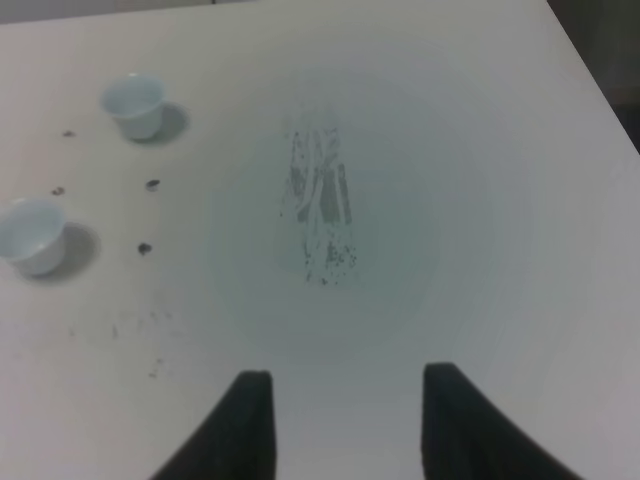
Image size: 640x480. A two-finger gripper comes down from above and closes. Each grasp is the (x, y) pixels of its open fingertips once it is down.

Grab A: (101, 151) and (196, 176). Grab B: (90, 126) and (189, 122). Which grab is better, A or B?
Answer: B

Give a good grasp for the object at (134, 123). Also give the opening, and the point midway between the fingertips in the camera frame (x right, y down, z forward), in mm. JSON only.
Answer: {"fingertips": [[96, 133], [183, 110]], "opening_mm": 76, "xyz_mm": [-154, -106, 526]}

